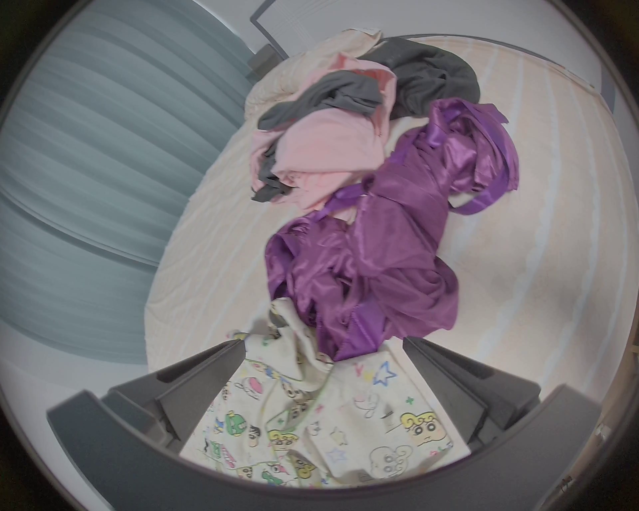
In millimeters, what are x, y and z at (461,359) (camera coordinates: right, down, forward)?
(58, 42, 50)

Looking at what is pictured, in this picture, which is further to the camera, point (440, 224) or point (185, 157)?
point (185, 157)

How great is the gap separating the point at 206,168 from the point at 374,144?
130.0 centimetres

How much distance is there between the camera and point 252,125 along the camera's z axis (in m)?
0.62

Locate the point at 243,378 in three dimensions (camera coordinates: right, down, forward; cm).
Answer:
(-11.1, 18.0, 20.9)

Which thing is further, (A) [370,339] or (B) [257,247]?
(B) [257,247]

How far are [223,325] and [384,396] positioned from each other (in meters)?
0.30

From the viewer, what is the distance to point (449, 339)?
0.12 m

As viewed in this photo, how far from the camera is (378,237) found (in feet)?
0.45

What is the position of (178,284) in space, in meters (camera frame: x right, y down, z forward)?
(-0.507, 0.104, 0.514)

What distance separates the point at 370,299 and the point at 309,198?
161 mm

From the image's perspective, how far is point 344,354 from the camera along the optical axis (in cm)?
14.7

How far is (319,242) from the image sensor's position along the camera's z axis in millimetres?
185

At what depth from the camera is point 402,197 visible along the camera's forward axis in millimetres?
132

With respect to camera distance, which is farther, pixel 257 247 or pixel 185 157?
pixel 185 157

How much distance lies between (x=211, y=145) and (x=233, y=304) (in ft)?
4.03

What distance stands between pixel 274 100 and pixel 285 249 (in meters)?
0.76

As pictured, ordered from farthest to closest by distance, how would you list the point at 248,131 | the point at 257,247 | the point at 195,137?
the point at 195,137 → the point at 248,131 → the point at 257,247

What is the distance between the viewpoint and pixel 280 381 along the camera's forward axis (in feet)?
0.65

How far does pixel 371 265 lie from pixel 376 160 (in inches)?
5.50

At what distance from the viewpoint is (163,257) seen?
32.75 inches

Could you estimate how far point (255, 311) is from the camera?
26.0cm

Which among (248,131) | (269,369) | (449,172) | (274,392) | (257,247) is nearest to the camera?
(449,172)
